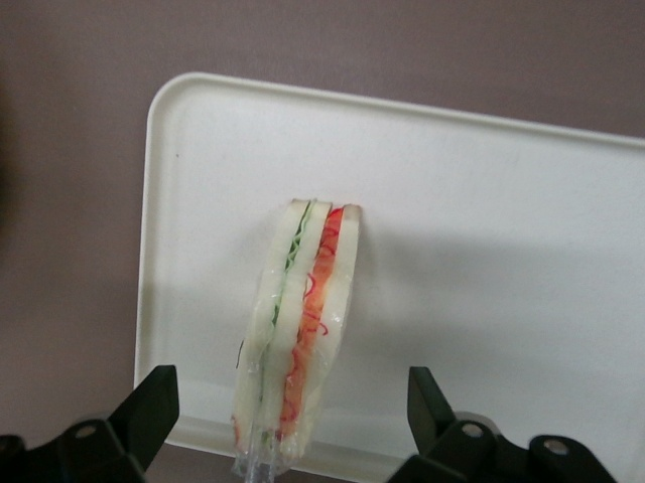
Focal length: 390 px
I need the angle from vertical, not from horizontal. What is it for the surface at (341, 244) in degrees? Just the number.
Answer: 33
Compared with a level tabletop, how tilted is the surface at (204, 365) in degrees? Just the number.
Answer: 1
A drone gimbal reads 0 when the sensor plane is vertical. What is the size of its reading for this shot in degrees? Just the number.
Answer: 77
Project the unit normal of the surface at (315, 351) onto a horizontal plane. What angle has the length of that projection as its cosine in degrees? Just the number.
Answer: 64
